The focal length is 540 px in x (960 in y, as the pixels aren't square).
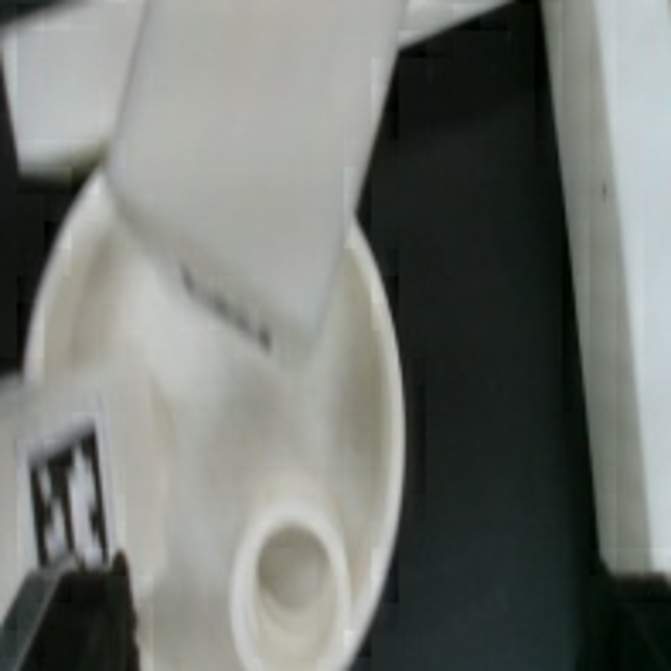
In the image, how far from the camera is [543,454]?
0.181 meters

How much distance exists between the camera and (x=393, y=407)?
14.8 cm

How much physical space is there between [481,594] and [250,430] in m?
0.083

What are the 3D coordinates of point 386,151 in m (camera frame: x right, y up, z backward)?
(0.016, 0.033, -0.173)

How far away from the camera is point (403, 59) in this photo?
0.172 metres

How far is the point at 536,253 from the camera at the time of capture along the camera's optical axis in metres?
0.177

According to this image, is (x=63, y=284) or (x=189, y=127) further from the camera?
(x=63, y=284)

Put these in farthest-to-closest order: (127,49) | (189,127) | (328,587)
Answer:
(328,587)
(127,49)
(189,127)

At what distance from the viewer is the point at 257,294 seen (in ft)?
0.282

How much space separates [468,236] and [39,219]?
0.447ft

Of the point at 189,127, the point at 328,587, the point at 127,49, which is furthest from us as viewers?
the point at 328,587

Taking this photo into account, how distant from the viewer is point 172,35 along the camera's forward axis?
0.272 feet

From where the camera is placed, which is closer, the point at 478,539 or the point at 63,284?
the point at 63,284

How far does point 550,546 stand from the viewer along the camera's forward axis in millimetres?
183

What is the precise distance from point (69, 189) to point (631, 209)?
0.164 m

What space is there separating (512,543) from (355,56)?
13.0 centimetres

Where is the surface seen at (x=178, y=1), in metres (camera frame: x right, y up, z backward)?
(-0.024, 0.029, -0.083)

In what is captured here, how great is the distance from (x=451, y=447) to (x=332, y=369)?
4.4 centimetres

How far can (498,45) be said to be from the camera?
173 millimetres

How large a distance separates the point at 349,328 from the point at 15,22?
116 mm

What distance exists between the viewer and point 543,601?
0.603 feet

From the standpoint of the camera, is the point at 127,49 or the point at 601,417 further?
the point at 601,417

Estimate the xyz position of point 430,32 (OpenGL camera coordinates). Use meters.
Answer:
(0.030, 0.053, -0.168)
